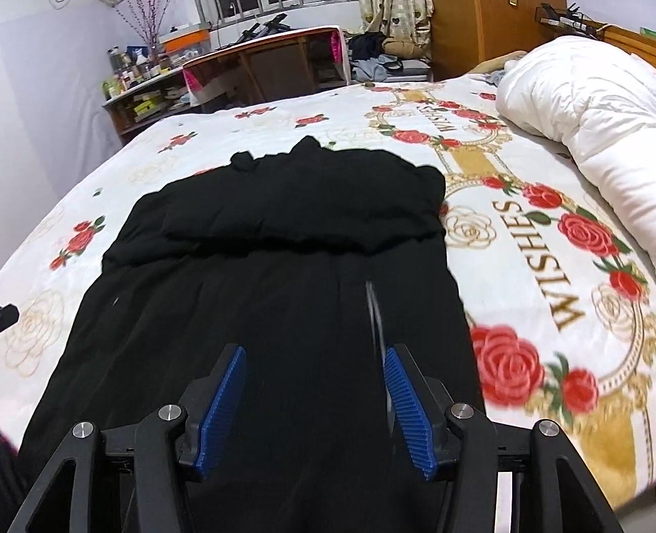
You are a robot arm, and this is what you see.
Estimate the distance between the camera and the spot at column 208, row 98. In inches, please. Round it. 57 inches
Tell me which of the spot at column 347, row 315 and the spot at column 320, row 376 sits nearer to the lens. the spot at column 320, row 376
Say the depth of the spot at column 453, row 259. In inches, please. Round it. 15 inches
I want to know how far the spot at column 354, row 414 is from the camera. In inches, please. Round it. 9 inches
